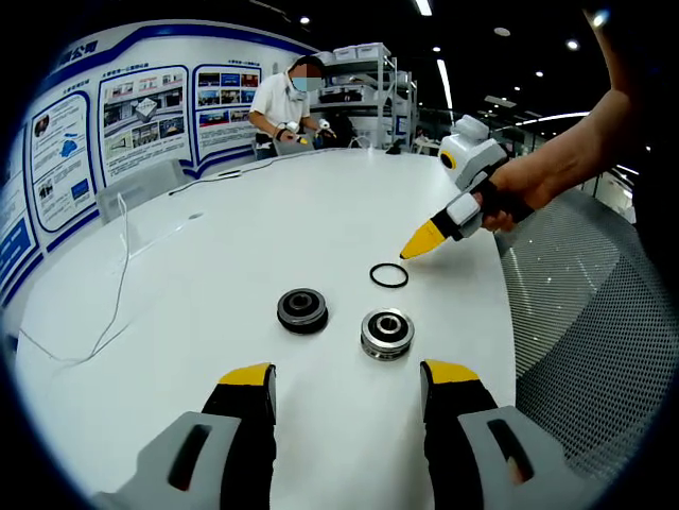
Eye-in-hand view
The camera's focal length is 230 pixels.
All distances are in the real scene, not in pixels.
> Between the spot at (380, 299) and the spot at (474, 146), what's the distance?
8.2 inches
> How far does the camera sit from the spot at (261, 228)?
14.1 inches
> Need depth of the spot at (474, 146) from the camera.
8.1 inches
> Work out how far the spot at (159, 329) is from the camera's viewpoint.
6.6 inches
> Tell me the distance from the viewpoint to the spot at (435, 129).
185.6 inches
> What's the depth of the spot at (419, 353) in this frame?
6.5 inches
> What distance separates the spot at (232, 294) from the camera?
8.7 inches
